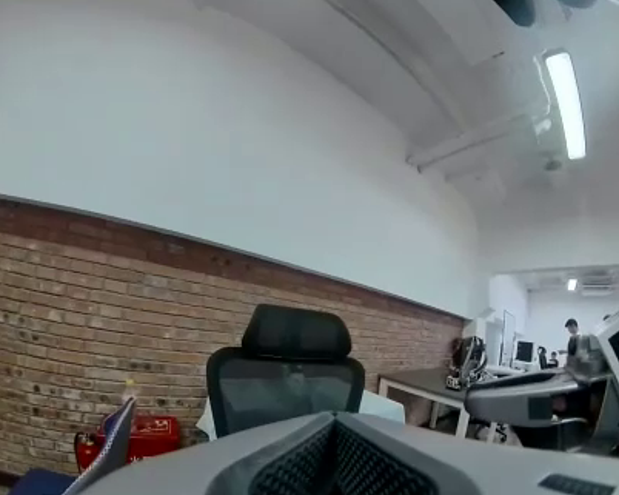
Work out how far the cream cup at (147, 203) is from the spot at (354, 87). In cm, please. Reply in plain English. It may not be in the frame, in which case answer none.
none

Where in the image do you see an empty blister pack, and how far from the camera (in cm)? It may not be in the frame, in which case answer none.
none

The chair at (285, 370) to the spot at (482, 424), how far? In cm, please. Reply in plain English. It may not be in the frame, in which case answer none.
Straight-line distance, the chair at (285, 370) to the spot at (482, 424): 285 centimetres.

